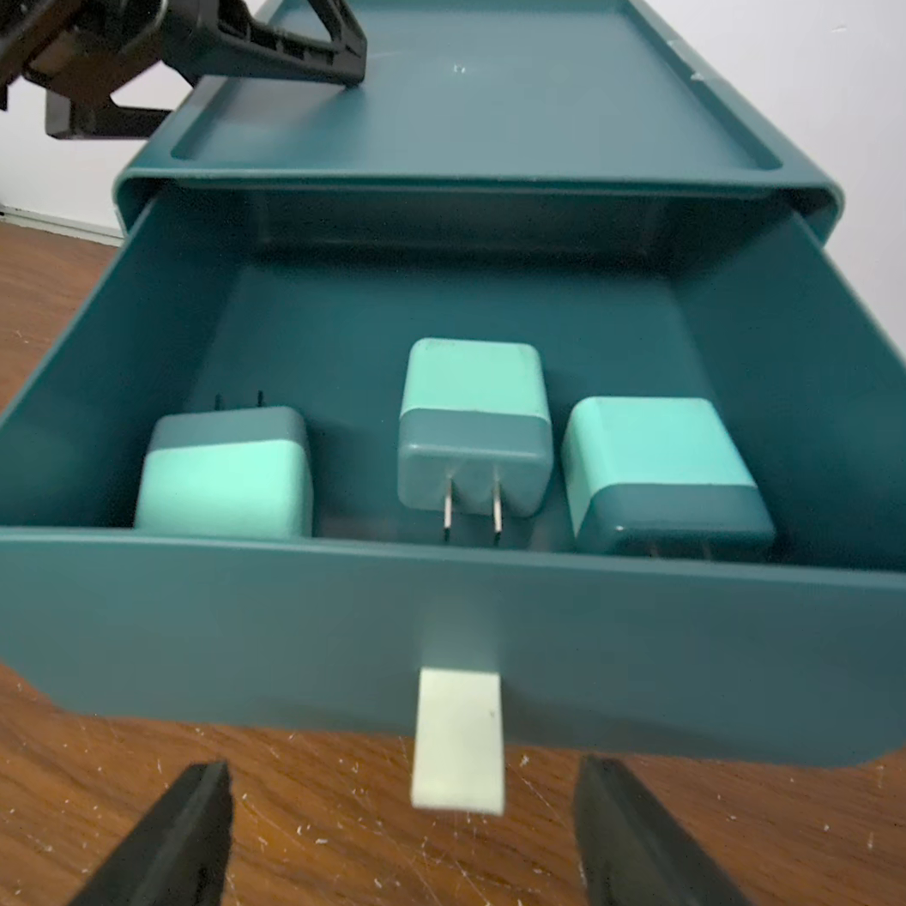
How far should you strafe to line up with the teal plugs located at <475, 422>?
right 22 mm
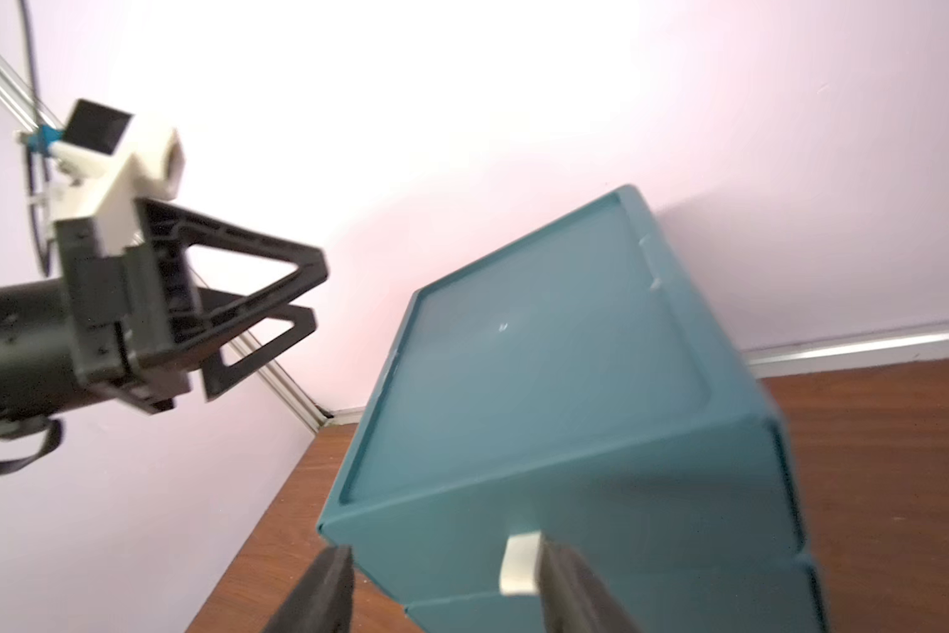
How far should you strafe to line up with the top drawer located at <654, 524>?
right 77 mm
